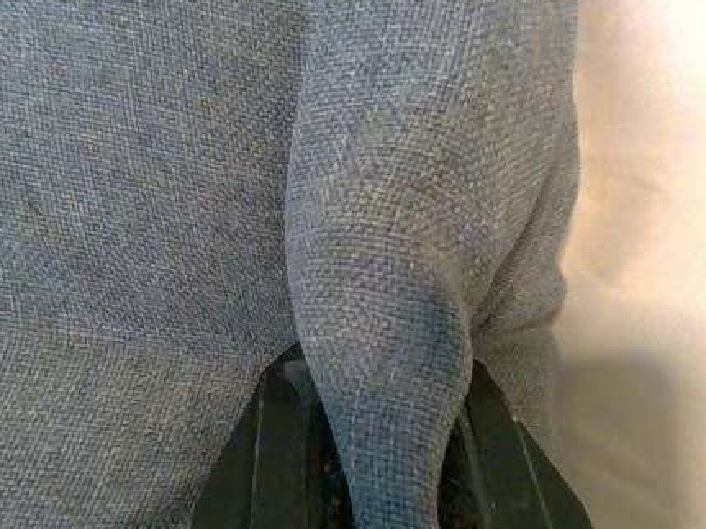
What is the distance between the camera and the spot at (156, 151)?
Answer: around 9.9 centimeters
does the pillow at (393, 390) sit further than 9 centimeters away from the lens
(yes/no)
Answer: no
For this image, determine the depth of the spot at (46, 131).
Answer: around 9.7 centimeters
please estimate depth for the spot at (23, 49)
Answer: around 9.9 centimeters
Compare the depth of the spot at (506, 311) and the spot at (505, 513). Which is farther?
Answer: the spot at (506, 311)
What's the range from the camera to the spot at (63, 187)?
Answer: around 9.7 centimeters
